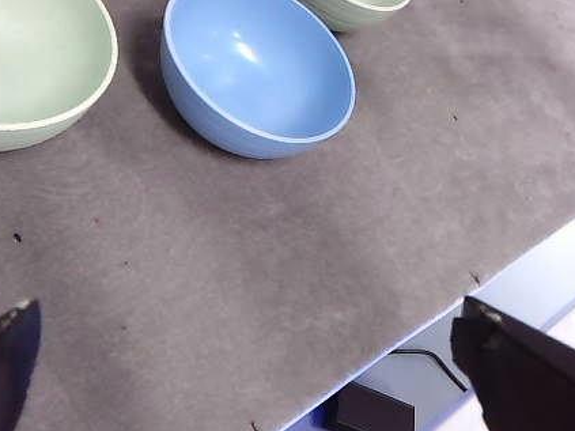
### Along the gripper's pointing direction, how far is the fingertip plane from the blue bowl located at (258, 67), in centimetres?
35.4cm

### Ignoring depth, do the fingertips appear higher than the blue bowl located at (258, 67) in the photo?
no

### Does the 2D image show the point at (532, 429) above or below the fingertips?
below

